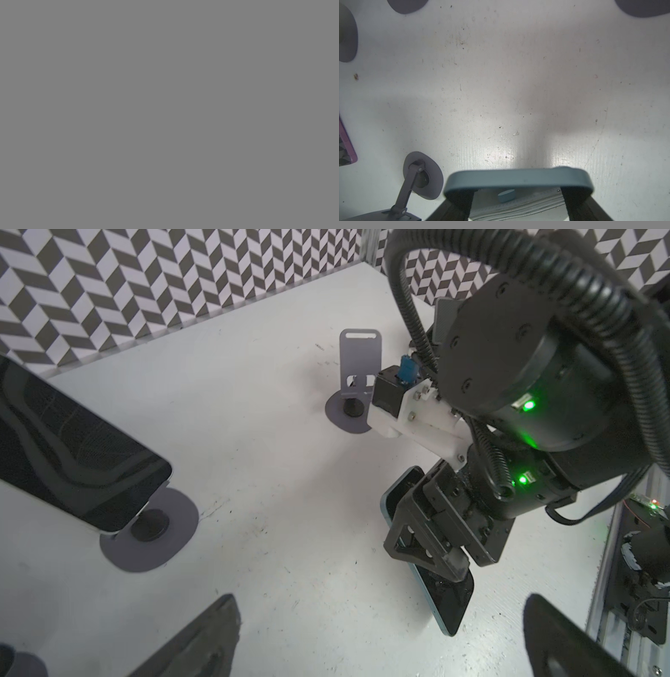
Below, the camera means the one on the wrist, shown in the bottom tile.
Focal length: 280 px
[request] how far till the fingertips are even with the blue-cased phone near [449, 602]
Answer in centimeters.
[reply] 12 cm
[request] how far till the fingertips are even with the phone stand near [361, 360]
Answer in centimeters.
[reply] 33 cm
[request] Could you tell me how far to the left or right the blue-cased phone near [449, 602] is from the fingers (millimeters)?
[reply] 71 mm right
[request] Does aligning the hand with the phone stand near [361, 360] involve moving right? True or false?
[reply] false
